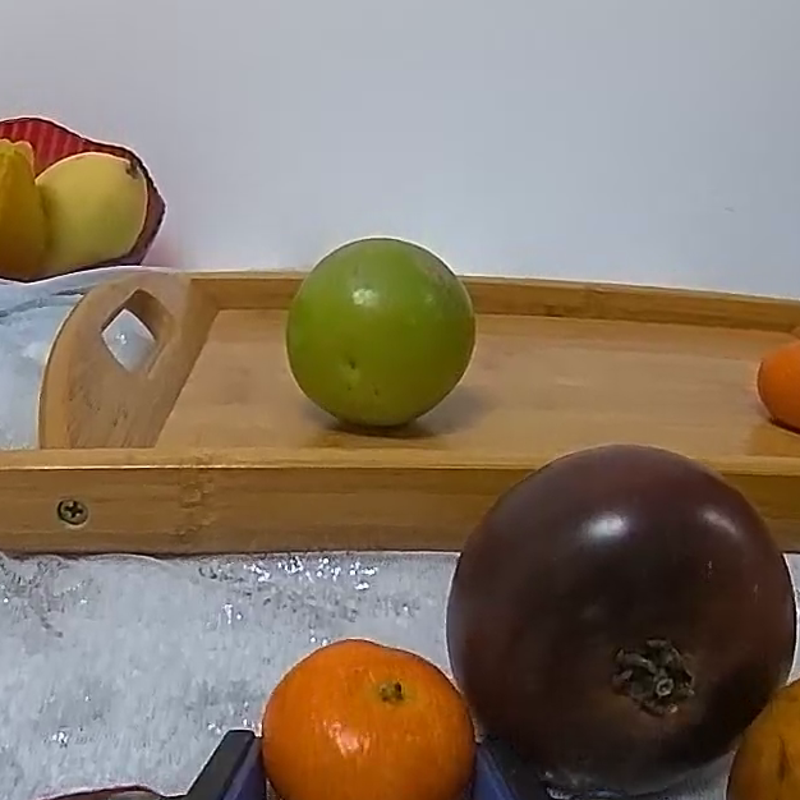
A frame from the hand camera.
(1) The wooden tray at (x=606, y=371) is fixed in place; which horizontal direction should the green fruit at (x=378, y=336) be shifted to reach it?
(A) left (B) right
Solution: B
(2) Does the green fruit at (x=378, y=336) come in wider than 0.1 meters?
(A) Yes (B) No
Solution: B
